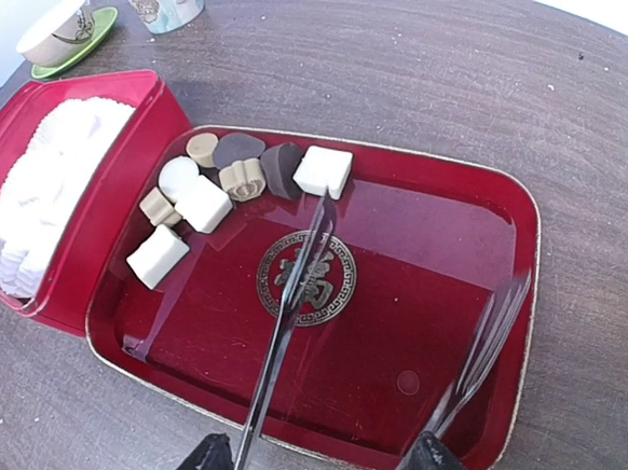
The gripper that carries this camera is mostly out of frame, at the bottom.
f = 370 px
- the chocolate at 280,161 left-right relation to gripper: Left
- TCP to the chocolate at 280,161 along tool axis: 142 mm
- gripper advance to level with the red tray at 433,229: 126 mm
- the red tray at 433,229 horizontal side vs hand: Right
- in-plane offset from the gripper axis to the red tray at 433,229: Right 66 mm; up 21 mm
